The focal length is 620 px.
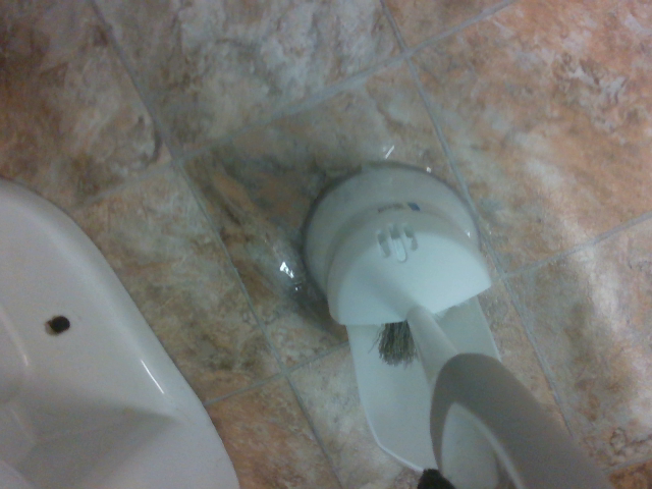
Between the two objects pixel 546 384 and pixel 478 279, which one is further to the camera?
pixel 546 384

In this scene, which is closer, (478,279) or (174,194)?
(478,279)

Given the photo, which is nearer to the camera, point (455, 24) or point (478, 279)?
point (478, 279)

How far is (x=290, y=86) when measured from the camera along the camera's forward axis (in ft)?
1.568

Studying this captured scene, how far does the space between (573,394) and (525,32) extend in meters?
0.298

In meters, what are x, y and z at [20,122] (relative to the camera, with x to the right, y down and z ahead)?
(-0.238, -0.090, 0.486)

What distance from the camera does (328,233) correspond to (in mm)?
451

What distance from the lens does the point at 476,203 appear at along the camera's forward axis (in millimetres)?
494

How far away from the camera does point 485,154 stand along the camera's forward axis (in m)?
0.486

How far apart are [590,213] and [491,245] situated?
0.080m

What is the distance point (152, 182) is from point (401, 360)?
0.796 ft

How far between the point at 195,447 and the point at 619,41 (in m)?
0.459

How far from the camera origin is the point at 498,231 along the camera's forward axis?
0.498m

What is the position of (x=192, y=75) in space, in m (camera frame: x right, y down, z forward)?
(-0.104, -0.124, 0.477)

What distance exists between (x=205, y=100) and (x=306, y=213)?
0.118 metres

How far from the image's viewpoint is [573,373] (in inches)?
20.51

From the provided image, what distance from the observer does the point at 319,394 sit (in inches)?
20.85

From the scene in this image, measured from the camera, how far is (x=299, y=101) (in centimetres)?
48.1

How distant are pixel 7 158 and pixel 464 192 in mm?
362

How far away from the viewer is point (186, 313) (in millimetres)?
517

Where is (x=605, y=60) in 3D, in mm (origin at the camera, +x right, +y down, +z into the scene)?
(211, -134, 472)
